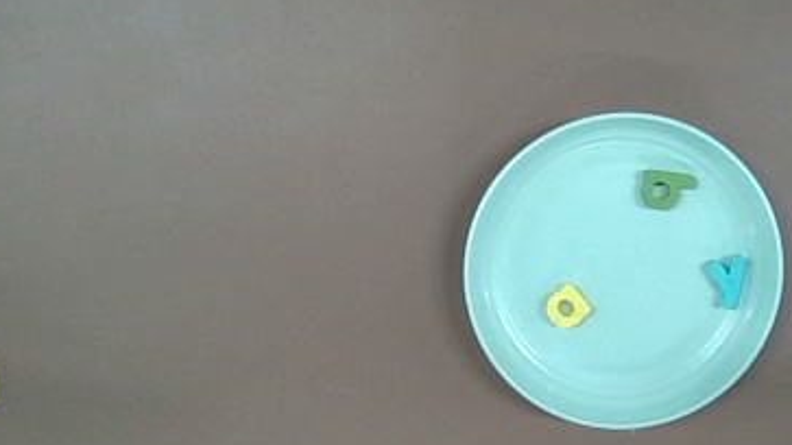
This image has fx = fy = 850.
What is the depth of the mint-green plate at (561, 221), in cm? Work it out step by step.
Real size ≈ 19.8 cm
Opposite edges: (465, 271), (782, 271)
Size in the image = 782 - 465 = 317 px
Depth = focal length * real size / size in the image = 850 * 19.8 / 317 = 53.1 cm
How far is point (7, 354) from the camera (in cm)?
56.7
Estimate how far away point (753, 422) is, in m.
0.56
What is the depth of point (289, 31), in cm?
52.9
